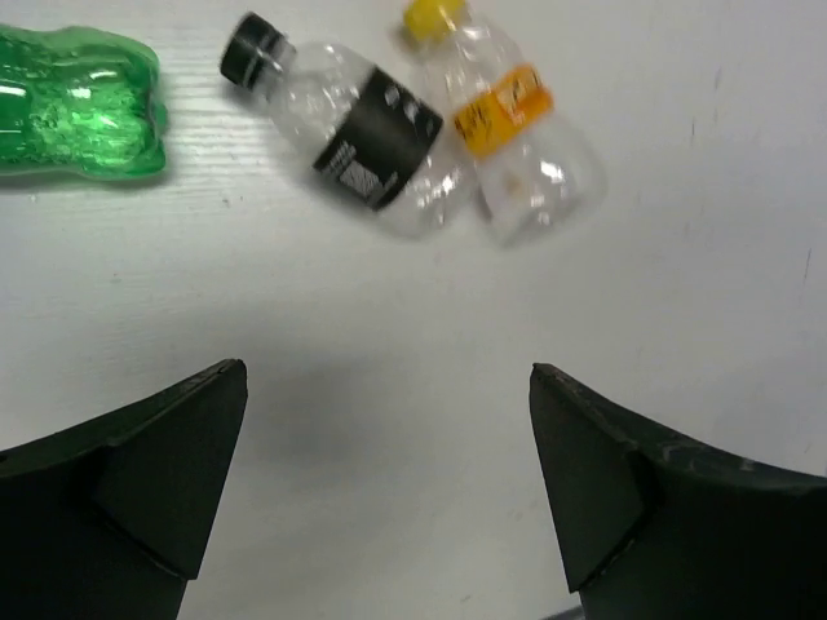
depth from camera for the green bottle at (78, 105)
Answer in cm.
20.3 centimetres, roughly.
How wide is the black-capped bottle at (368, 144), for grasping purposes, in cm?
The black-capped bottle at (368, 144): about 5.5 centimetres.
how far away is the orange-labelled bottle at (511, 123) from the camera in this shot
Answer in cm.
Looks like 26.1 centimetres.
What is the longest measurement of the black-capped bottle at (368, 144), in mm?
Best guess, 137 millimetres.
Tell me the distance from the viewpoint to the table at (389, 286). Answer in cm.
About 31.2 centimetres from the camera.
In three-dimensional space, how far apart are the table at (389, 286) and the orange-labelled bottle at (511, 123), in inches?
Approximately 4.5 inches.
